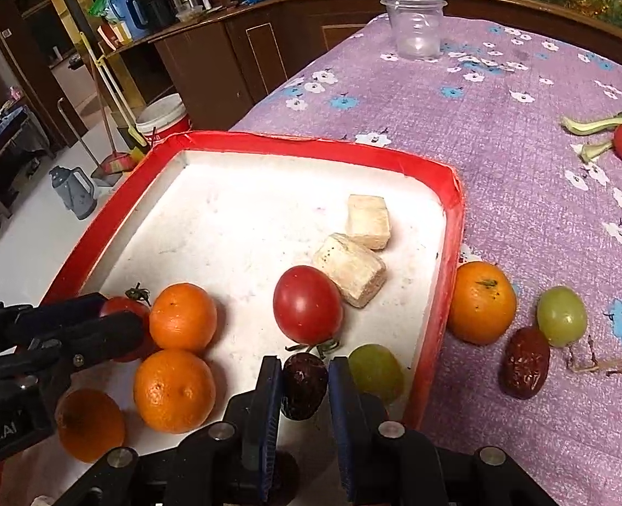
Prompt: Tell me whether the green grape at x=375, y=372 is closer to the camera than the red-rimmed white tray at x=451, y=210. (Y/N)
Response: Y

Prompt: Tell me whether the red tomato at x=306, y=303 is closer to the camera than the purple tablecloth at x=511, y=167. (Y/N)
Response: Y

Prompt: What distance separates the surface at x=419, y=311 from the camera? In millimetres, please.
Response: about 151mm

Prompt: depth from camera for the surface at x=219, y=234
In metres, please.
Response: about 0.197m

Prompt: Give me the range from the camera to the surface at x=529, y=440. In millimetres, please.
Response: about 103mm

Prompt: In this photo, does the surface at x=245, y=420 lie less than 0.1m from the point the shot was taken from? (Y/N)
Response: Y

